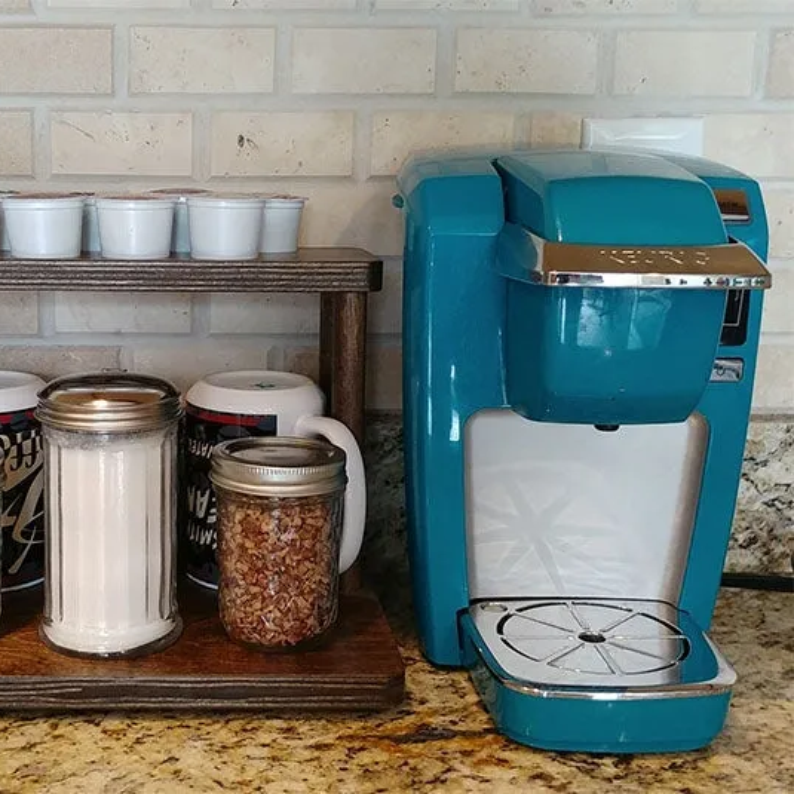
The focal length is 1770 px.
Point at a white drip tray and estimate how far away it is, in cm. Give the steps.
Position in the image: (585, 640)
Edge pixels: (478, 631), (716, 652)
Size in pixels = sqrt((716 - 478)**2 + (652 - 631)**2) = 239 px
Physical size ~ 12.0 cm
Depth = focal length * physical size / size in pixels = 1770 * 12.0 / 239 = 88.9 cm
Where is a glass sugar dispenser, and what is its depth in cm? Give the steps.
Position in the image: (110, 512)
Edge pixels: (110, 373), (110, 655)
Size in pixels = 655 - 373 = 282 px
Physical size ~ 14.5 cm
Depth = focal length * physical size / size in pixels = 1770 * 14.5 / 282 = 91.0 cm
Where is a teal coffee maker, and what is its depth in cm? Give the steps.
Position in the image: (579, 432)
Edge pixels: (575, 152), (583, 748)
Size in pixels = sqrt((583 - 575)**2 + (748 - 152)**2) = 596 px
Physical size ~ 30.3 cm
Depth = focal length * physical size / size in pixels = 1770 * 30.3 / 596 = 90.0 cm
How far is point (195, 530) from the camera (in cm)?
99.3
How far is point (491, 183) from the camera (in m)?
0.903
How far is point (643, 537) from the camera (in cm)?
94.4
